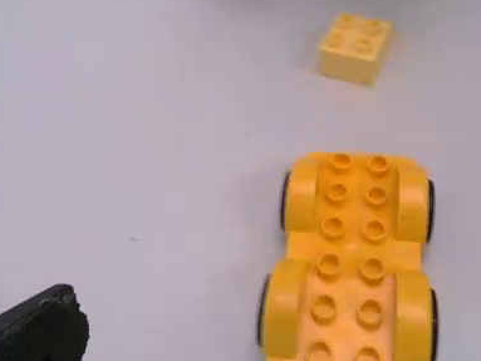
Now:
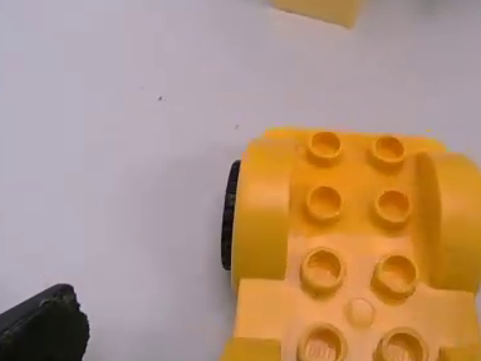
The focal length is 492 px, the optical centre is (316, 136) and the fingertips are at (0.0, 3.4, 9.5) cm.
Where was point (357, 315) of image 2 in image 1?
[350, 250]
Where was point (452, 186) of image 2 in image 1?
[407, 185]
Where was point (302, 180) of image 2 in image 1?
[324, 180]
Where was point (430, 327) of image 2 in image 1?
[390, 258]
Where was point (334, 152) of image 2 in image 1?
[346, 165]
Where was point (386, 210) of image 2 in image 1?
[372, 197]
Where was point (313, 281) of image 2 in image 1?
[327, 232]
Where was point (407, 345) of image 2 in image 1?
[375, 264]
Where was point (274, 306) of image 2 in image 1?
[306, 244]
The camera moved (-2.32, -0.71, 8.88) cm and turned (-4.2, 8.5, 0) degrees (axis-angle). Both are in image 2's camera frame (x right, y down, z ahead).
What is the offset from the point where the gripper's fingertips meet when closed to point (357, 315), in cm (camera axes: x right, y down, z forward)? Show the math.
Same point in image 1: (350, 250)
Lens distortion: small
Corrected for the turn = (350, 250) rotated by (4.2, -8.5, 0) degrees = (277, 213)
Shift in y = 213 - 315 = -102 px
Pixels from centre = 213 - 136 = 77 px
Depth = (focal length × move down - pixels from centre × move ahead) / shift = (492 × (-0.71) - 77 × 8.88) / (-102) = (-349.32 - 683.76) / (-102) = -1033.08 / (-102) = 10.1 cm
Right of the camera = (x - centre x) × depth / focal length = (357 - 316) × 10.1 / 492 = 0.8 cm
Down from the camera = (y - centre y) × depth / focal length = (315 - 136) × 10.1 / 492 = 3.7 cm
Offset = (right, down, depth) - fingertips = (0.8, 3.7, 10.1) - (0.0, 3.4, 9.5) = (0.8, 0.3, 0.6) cm
If I closed now, would that point be between the fingertips? yes
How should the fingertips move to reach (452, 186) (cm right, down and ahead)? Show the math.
Same point in image 1: (407, 185)
Lens distortion: small
Corrected for the turn = (407, 185) rotated by (4.2, -8.5, 0) degrees = (333, 148)
Shift in x = 333 - 452 = -119 px
Pixels from centre = 333 - 316 = 17 px
Depth = (focal length × move right - pixels from centre × move ahead) / shift = (492 × (-2.32) - 17 × 8.88) / (-119) = (-1141.44 - 150.96) / (-119) = -1292.4 / (-119) = 10.9 cm
Right of the camera = (x - centre x) × depth / focal length = (452 - 316) × 10.9 / 492 = 3.0 cm
Down from the camera = (y - centre y) × depth / focal length = (186 - 136) × 10.9 / 492 = 1.1 cm
Offset = (right, down, depth) - fingertips = (3.0, 1.1, 10.9) - (0.0, 3.4, 9.5) = (3.0, -2.3, 1.4) cm
If I closed now, would that point be between the fingertips? no
